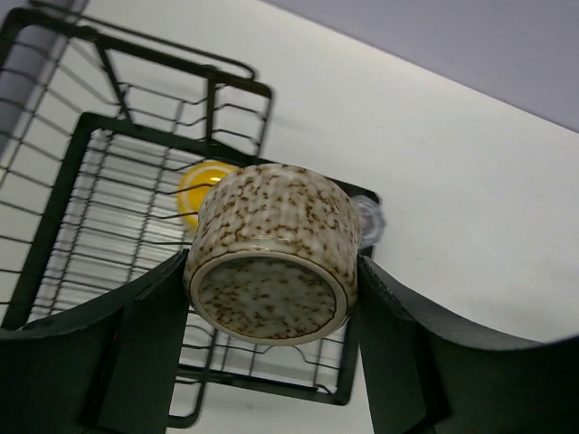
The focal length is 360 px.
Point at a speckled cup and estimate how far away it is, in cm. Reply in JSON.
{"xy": [270, 279], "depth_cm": 12.1}
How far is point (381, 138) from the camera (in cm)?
60.1
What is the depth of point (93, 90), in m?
0.50
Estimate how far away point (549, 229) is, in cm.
65.2
